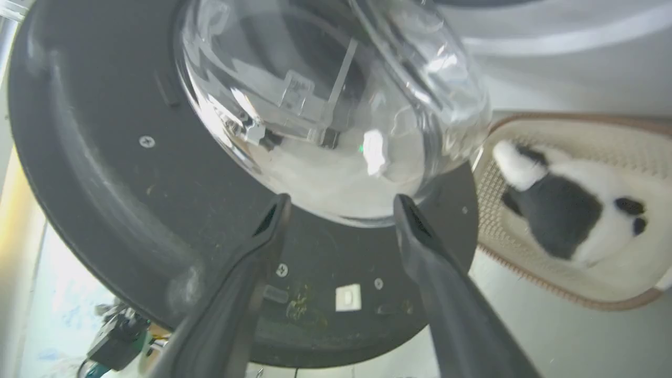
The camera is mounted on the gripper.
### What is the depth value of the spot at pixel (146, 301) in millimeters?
120

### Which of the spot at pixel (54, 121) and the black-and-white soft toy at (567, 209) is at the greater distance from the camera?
black-and-white soft toy at (567, 209)

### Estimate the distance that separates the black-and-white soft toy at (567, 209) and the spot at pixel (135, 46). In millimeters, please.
516

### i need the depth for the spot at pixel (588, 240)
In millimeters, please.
347

